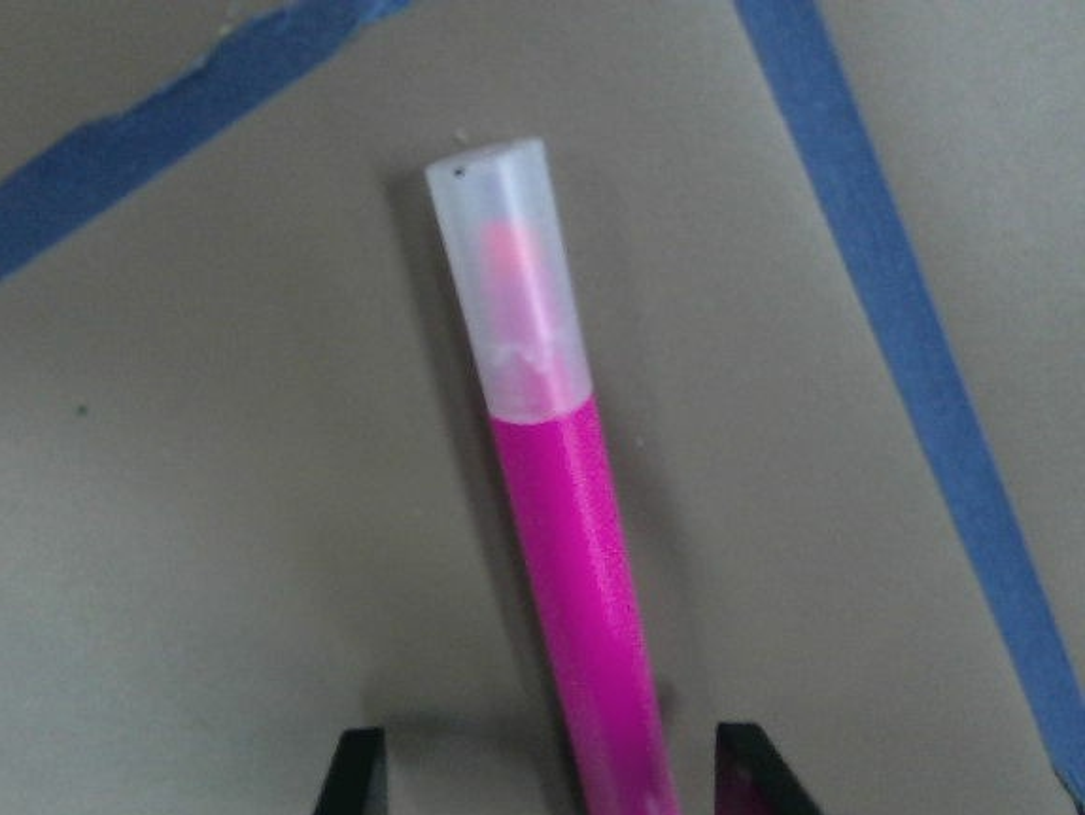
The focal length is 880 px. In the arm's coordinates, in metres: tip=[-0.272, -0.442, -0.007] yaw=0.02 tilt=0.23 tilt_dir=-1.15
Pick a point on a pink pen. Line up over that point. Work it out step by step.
Pink pen: at (571, 547)
Where the gripper would land: (548, 768)
Error right in the picture: about 0.001 m
Error up in the picture: about 0.051 m
Picture right, in the arm's axes = (cos(yaw), sin(yaw)) = (cos(0.02), sin(0.02)) = (1.000, 0.020)
Picture up, in the arm's axes = (-sin(yaw), cos(yaw)) = (-0.020, 1.000)
Move = error right * picture right + error up * picture up = 0.001 * (1.000, 0.020) + 0.051 * (-0.020, 1.000) = (0.000, 0.051) m
Goal = tip + move = (-0.272, -0.442) + (0.000, 0.051) = (-0.272, -0.391) m
Length of the move = sqrt(0.000^2 + 0.051^2) = 0.051 m
Lined up before moving (within 0.02 m)? 0.051 >= 0.02, so no
